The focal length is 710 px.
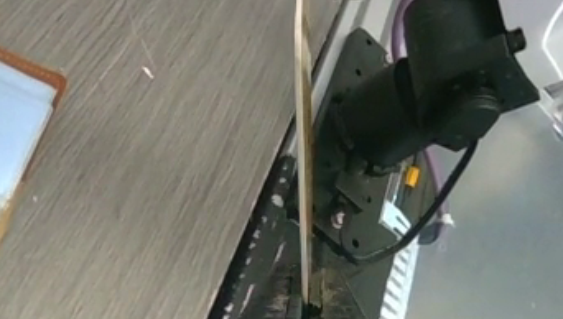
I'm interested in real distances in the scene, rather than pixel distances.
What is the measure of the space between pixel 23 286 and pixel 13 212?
0.115 ft

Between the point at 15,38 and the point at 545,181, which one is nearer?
the point at 15,38

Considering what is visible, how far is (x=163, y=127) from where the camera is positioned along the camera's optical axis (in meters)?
0.410

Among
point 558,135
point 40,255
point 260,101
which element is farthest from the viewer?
point 558,135

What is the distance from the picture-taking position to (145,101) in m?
0.407

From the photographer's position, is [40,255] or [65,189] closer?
[40,255]

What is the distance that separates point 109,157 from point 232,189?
80 mm

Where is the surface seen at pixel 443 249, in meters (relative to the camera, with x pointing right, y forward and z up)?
(0.126, 0.543, -0.070)

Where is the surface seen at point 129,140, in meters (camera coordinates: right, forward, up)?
(-0.082, 0.390, 0.010)

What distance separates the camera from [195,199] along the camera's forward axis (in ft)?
1.321

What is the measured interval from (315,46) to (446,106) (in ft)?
0.477

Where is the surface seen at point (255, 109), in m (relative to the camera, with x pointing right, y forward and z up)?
(-0.016, 0.466, 0.032)

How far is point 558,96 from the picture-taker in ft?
2.606

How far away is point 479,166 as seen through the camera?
62.9cm

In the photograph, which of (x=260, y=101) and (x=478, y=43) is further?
(x=260, y=101)

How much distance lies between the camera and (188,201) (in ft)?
1.307

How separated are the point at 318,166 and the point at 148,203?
13.2 centimetres

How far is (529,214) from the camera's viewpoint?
657 mm

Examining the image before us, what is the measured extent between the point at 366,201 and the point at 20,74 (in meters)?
0.240

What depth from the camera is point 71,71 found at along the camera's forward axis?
383mm

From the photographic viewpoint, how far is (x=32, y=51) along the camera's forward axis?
1.219ft

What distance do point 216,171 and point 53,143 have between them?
0.327 ft

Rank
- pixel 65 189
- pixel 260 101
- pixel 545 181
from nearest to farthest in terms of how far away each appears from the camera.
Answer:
1. pixel 65 189
2. pixel 260 101
3. pixel 545 181
